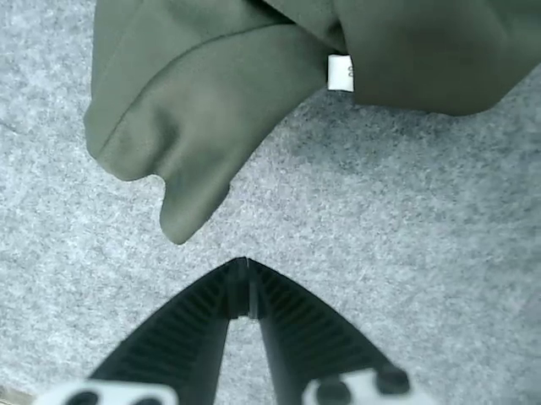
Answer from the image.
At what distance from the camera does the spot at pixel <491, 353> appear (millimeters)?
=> About 207 millimeters from the camera.
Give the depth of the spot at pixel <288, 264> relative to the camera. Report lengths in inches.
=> 7.6 inches from the camera.
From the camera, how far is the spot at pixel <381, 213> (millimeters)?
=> 182 millimeters, roughly.
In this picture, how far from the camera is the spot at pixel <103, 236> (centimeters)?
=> Close to 18.9 centimeters.
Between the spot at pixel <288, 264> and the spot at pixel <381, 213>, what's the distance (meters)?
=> It's about 0.052 meters.
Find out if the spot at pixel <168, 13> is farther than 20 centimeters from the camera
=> nope
